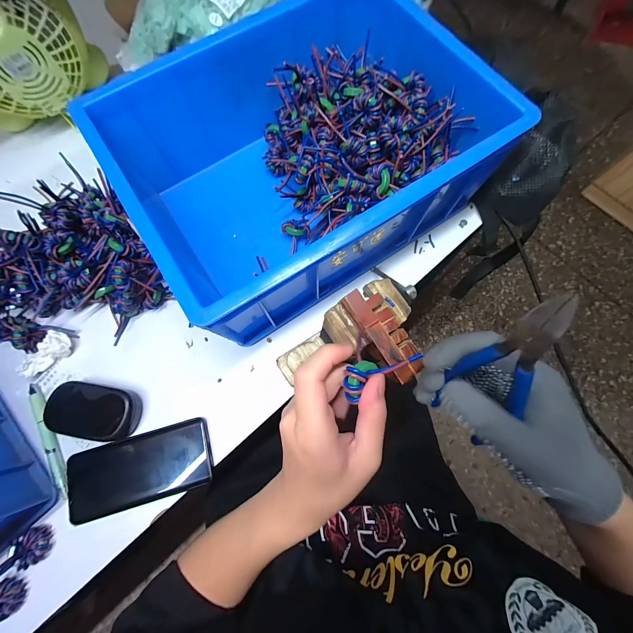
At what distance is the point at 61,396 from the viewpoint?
349mm

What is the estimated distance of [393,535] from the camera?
387mm

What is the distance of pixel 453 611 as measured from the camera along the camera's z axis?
0.913 ft

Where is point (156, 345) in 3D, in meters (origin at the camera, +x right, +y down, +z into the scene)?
(-0.217, 0.039, 0.388)

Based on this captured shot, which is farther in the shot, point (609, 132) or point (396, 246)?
point (609, 132)

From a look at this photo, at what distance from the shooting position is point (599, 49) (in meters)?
1.492

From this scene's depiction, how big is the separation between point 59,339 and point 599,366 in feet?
5.165

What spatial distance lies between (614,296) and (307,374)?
1.526 metres

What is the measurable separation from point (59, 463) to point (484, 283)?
1.321 m

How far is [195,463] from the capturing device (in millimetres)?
337

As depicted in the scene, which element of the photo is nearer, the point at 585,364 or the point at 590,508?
the point at 590,508

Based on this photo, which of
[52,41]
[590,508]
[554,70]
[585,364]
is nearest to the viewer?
[590,508]

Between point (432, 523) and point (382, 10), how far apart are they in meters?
0.684

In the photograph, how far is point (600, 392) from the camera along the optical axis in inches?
41.20

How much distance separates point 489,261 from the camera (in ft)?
1.742

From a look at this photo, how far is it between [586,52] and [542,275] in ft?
4.202

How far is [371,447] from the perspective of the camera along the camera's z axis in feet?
0.673

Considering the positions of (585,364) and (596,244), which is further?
(596,244)

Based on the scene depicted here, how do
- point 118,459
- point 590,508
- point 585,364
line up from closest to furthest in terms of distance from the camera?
point 590,508 → point 118,459 → point 585,364

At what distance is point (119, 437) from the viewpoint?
0.353 meters

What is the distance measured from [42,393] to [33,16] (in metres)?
0.475

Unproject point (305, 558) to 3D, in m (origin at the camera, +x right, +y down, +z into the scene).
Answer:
(-0.012, 0.274, 0.325)

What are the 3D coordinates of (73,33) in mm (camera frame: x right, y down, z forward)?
(-341, -399, 403)
